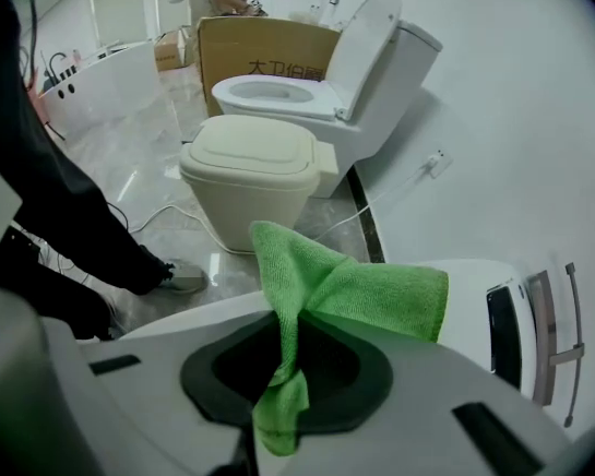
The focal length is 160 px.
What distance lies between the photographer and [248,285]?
0.56 m

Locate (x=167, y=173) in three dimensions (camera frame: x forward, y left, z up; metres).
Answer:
(0.681, 0.671, 0.334)

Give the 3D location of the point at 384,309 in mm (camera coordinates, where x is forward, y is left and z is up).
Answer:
(100, -59, -49)

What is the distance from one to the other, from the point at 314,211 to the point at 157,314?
76.0 cm

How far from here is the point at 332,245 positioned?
2.286 feet

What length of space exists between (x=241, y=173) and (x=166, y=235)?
551 millimetres

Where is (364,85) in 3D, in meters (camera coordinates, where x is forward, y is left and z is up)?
(0.322, -0.179, 0.400)

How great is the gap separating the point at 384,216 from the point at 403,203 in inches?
4.15

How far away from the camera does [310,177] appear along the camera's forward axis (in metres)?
0.29

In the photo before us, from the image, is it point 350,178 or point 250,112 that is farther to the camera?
point 350,178

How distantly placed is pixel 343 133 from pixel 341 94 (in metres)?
0.14

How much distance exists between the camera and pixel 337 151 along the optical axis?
513 millimetres

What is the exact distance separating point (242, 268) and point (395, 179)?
660 mm

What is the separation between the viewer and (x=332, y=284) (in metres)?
0.11

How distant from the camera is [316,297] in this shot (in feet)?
0.36

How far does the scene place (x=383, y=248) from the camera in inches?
24.61

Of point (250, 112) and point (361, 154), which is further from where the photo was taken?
point (361, 154)

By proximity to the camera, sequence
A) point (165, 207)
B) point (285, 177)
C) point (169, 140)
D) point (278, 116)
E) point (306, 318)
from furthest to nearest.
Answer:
point (169, 140) > point (165, 207) > point (278, 116) > point (285, 177) > point (306, 318)

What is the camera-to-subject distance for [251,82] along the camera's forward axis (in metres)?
0.47

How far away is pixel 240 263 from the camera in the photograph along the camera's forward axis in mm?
582

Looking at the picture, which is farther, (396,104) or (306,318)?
(396,104)

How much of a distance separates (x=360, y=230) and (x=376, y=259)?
158 millimetres

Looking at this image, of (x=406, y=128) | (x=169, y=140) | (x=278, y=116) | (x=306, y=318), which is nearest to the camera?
(x=306, y=318)
